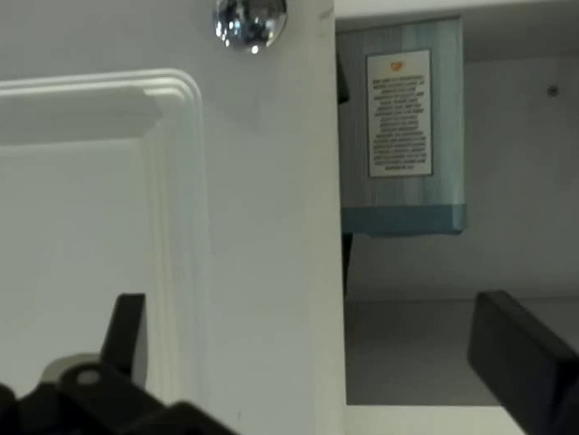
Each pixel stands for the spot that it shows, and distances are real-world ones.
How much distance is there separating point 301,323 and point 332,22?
0.132 m

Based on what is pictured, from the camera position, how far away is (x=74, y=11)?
26.4 cm

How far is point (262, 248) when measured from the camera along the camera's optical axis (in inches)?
10.60

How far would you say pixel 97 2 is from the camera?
264 millimetres

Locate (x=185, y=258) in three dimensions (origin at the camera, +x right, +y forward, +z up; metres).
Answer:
(-0.047, 0.271, -0.019)

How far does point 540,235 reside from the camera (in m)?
0.581

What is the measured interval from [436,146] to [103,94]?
0.222 m

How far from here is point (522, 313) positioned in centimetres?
14.8

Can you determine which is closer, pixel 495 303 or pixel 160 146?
pixel 495 303

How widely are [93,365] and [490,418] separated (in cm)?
30.0

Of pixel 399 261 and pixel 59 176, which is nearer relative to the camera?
pixel 59 176

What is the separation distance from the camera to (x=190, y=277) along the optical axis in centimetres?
27.1

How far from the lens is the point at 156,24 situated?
10.39 inches

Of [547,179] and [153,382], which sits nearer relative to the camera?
[153,382]

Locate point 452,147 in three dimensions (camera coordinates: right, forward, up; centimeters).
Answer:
(10.0, 40.2, 4.4)

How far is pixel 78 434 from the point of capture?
0.107 metres

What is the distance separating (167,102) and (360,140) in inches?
6.95

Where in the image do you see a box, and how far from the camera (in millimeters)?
(401, 141), 407 millimeters
